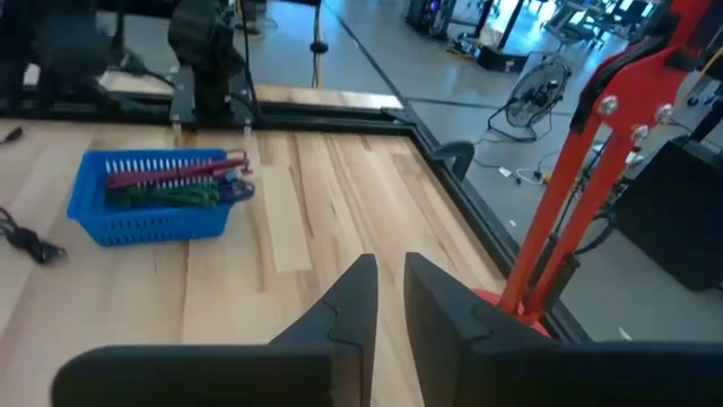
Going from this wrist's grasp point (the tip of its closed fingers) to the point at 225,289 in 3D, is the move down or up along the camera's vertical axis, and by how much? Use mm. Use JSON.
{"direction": "down", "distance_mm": 70}

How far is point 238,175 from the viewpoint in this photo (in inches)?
16.23

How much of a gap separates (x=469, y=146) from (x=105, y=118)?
59.6cm

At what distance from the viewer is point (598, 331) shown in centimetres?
157.5

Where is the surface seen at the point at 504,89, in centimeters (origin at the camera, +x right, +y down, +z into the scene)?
(154.4, -122.6, 387.7)

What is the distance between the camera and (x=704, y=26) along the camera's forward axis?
167mm

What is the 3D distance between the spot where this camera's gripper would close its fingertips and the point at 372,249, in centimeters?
36.8

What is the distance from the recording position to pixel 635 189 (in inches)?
84.11

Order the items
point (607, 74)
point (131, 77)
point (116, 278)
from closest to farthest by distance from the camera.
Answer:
point (607, 74) < point (116, 278) < point (131, 77)

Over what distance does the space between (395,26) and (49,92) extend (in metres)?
5.21

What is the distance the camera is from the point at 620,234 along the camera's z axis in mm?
2211

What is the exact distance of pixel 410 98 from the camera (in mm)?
3171

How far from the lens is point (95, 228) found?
0.36m

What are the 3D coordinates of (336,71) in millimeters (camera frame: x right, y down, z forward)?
(-208, -1201, 3293)

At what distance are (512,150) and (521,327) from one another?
9.911 ft

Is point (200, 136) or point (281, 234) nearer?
point (281, 234)

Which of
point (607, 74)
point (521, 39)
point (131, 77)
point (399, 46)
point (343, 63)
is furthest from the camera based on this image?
point (521, 39)

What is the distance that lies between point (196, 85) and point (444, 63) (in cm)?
402.7

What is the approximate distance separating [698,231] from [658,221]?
0.608 ft

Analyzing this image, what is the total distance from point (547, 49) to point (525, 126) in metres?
2.27

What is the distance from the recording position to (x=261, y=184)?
52.3 cm

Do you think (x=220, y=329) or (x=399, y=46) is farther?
(x=399, y=46)

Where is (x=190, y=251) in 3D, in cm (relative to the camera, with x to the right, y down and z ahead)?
(-18.9, 5.2, 40.9)

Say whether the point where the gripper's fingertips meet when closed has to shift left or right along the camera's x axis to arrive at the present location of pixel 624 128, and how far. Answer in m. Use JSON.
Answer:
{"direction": "right", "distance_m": 0.137}

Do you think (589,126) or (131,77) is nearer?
(589,126)

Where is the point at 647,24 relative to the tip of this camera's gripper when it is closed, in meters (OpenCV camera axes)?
(0.136, -0.110, 0.075)

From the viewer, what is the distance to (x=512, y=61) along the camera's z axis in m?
4.27
